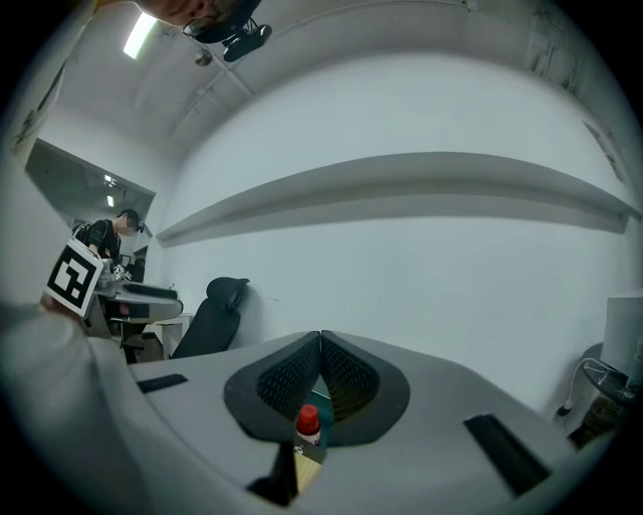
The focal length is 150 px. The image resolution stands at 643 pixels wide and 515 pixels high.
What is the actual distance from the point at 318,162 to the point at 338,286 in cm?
47.5

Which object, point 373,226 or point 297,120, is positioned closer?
point 373,226

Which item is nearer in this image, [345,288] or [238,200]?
[345,288]

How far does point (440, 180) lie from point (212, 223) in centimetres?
144.9

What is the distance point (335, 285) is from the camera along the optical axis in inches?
22.59

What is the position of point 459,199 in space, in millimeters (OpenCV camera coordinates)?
(530, -219, 445)

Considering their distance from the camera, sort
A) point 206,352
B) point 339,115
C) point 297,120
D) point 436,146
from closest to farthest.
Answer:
point 436,146 → point 206,352 → point 339,115 → point 297,120

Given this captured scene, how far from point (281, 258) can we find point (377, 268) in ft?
1.389

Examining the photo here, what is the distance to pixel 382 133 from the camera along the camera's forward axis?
0.445m

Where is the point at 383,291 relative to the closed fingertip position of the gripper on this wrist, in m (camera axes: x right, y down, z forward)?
(0.222, 0.068, 0.396)

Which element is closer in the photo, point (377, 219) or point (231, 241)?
point (377, 219)

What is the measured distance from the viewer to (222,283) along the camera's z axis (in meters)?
0.686

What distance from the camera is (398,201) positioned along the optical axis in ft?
1.770

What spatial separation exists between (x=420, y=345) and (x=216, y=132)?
2571 millimetres

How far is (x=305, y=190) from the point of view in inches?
26.21

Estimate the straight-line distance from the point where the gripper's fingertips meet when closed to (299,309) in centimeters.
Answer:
53.7

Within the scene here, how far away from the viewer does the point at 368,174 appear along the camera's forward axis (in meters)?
0.526

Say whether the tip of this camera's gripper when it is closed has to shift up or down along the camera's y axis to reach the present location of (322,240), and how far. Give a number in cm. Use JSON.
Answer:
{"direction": "up", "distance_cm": 11.9}

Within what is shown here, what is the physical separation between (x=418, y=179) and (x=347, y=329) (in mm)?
644

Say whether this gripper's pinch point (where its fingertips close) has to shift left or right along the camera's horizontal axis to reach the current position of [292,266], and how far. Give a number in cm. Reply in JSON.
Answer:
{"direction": "left", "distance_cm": 12.1}

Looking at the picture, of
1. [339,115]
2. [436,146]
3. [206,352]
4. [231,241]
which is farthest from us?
[231,241]

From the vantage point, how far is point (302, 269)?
641 mm

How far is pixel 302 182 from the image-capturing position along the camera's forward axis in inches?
23.78

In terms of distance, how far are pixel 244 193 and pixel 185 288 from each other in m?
1.087

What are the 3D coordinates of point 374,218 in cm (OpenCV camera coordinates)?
(20.4, -14.7, 56.4)

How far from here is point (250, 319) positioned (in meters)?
0.702

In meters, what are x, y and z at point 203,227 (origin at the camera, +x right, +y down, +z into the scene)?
(-1.010, -0.245, 1.094)
